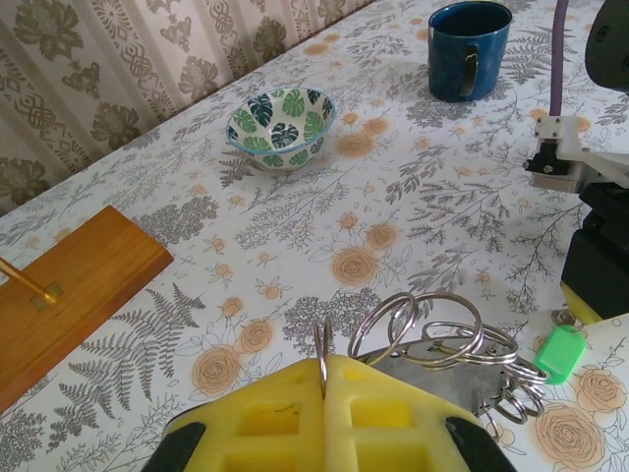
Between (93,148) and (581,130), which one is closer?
(581,130)

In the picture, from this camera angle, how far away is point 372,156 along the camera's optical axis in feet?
1.442

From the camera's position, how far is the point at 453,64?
431 mm

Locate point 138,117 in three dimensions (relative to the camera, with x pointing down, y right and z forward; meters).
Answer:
(-0.174, -0.263, 0.556)

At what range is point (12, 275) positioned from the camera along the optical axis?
0.332m

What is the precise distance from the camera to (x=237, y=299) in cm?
35.0

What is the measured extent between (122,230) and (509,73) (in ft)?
1.681

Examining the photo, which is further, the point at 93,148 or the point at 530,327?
the point at 93,148

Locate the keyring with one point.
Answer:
[432,343]

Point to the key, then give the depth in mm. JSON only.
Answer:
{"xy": [561, 355], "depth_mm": 268}

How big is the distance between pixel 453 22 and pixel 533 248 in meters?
0.303

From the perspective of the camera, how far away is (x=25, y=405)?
319 mm

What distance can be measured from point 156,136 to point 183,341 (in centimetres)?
33.9

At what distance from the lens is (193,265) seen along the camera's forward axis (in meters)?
0.384

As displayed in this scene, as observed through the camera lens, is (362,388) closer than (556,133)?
Yes

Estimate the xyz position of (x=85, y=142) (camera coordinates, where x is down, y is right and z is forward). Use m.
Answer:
(-0.131, -0.322, 0.525)

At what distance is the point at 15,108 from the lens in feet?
1.500

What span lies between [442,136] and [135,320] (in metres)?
0.379

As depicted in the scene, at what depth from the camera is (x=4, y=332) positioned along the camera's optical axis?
349mm

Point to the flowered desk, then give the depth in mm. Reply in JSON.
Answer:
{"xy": [442, 187], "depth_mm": 393}
